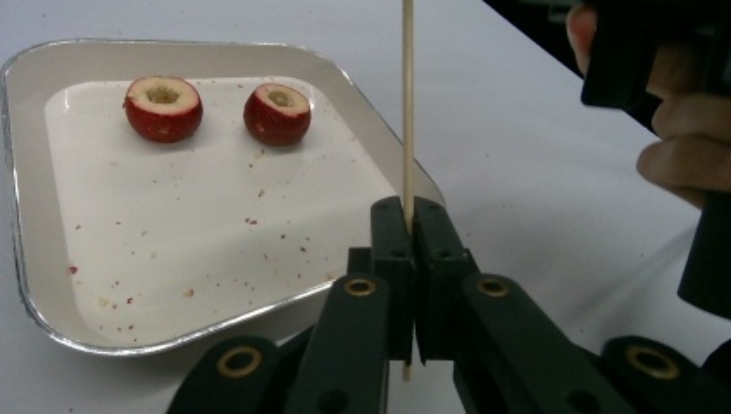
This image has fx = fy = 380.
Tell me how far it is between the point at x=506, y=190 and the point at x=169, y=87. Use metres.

approx. 0.187 metres

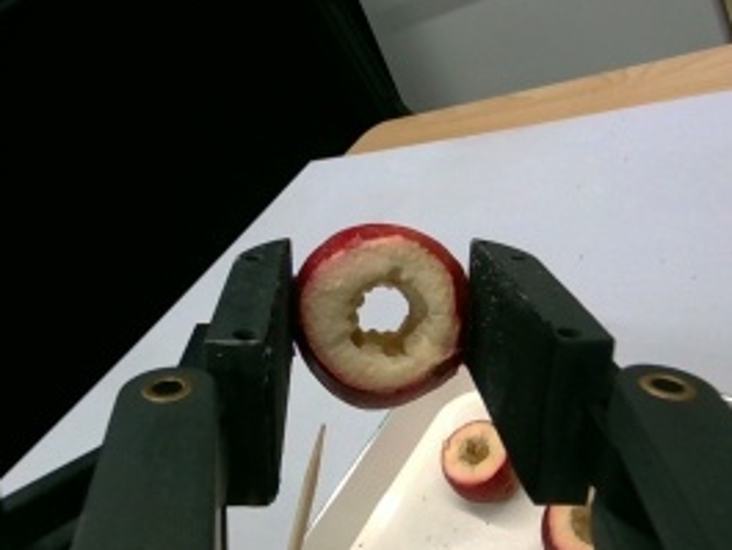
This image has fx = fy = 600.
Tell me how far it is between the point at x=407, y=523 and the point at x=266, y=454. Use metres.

approx. 0.186 metres

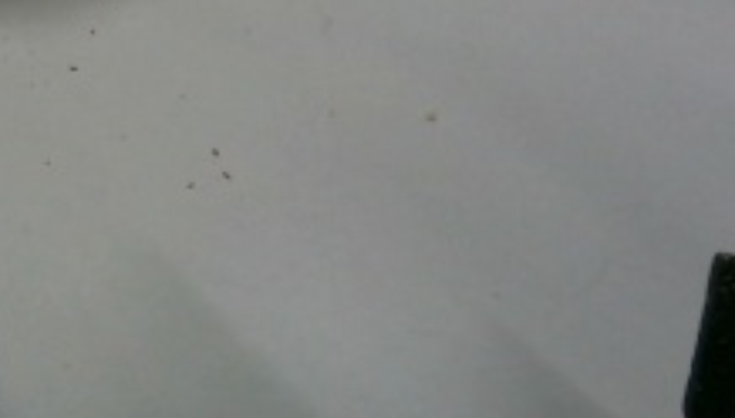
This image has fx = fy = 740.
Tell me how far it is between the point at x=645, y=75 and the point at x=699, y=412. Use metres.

approx. 0.089 metres

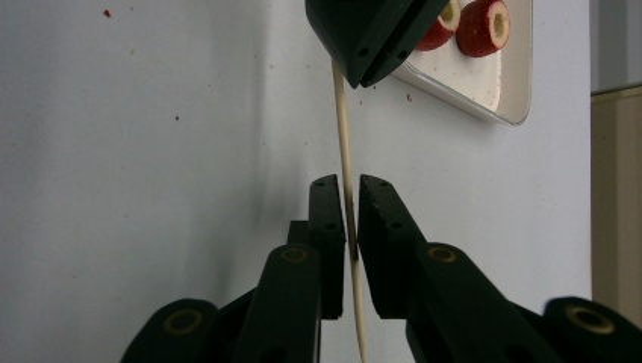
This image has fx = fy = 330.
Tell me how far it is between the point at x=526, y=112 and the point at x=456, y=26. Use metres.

approx. 0.092 metres

